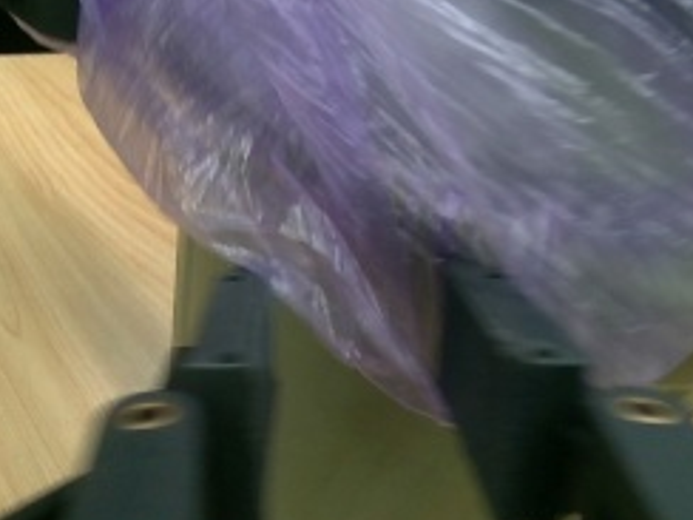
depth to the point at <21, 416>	26.4 cm
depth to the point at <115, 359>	30.5 cm
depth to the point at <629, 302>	9.8 cm
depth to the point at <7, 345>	29.1 cm
